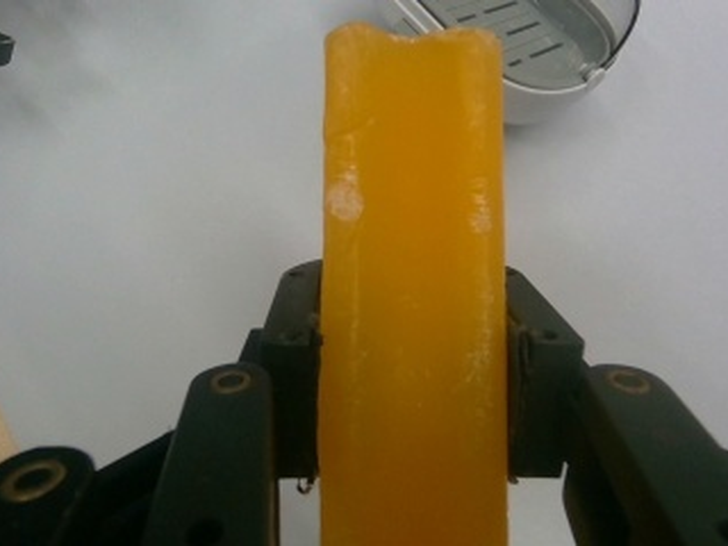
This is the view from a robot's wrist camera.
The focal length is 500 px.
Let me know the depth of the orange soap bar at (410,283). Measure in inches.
3.2 in
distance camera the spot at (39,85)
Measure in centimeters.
27.0 cm
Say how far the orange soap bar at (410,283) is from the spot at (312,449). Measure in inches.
1.2 in
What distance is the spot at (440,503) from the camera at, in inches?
3.1 in
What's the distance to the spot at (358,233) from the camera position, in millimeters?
83 mm
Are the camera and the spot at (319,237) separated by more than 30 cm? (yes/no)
no
